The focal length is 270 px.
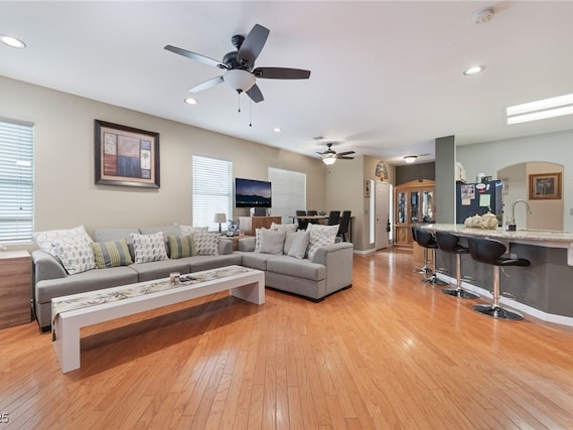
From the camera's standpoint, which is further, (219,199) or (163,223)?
(219,199)

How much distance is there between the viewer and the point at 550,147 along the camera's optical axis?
231 inches

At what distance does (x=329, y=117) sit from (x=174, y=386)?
4.27 meters

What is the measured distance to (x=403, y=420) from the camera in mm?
1616

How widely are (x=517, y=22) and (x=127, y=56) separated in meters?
3.65

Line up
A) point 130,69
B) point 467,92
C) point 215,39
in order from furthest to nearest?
point 467,92 > point 130,69 > point 215,39

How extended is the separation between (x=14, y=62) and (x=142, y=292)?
2.89m

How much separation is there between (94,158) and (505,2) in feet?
15.9

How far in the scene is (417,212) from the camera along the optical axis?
9105mm

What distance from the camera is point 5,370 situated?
1.98 meters

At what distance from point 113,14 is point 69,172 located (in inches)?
93.7

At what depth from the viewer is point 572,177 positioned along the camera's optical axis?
5.68m

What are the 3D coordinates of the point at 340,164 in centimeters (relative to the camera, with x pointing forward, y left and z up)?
(803, -160, 150)

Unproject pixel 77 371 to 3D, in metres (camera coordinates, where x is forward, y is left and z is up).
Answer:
(1.99, 1.64, -1.22)

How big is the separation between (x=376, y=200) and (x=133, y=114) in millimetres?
6724

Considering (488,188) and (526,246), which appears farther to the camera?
(488,188)

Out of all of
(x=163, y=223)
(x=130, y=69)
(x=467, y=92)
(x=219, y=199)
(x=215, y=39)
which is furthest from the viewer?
(x=219, y=199)

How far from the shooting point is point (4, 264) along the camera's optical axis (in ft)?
8.64

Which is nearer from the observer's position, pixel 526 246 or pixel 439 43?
pixel 439 43

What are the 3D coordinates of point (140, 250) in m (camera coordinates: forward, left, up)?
(3.66, 2.07, -0.50)

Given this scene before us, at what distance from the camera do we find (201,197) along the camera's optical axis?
520 cm

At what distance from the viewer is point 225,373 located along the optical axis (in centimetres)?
203

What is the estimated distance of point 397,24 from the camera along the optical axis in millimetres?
2331
